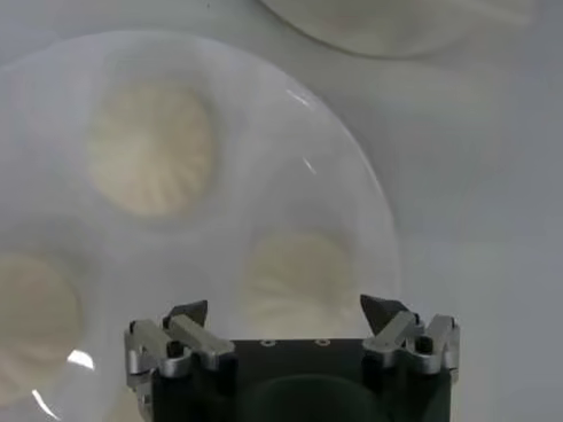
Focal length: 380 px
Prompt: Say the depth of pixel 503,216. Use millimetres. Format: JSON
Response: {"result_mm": 326}

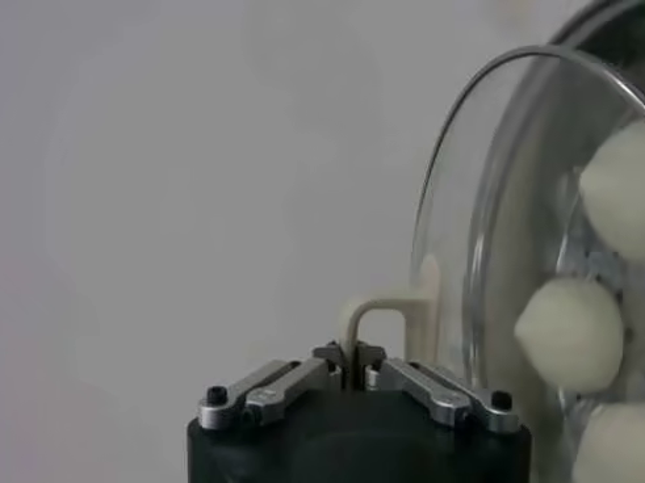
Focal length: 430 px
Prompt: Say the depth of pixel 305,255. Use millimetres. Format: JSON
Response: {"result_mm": 475}

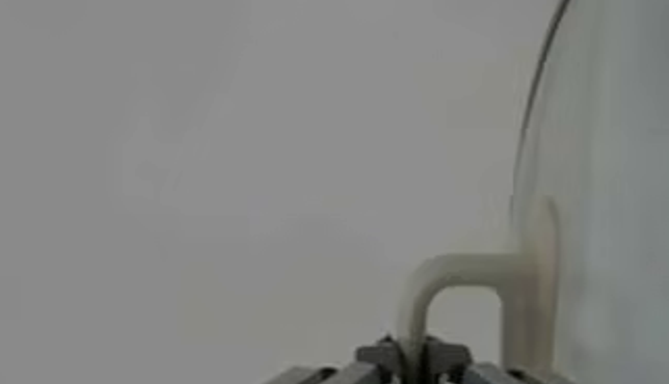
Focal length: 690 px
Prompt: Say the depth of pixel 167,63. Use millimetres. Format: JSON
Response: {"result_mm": 506}

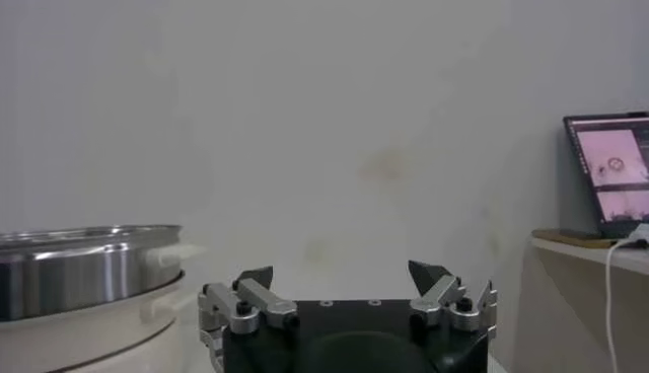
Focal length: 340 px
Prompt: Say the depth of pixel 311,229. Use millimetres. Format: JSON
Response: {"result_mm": 714}

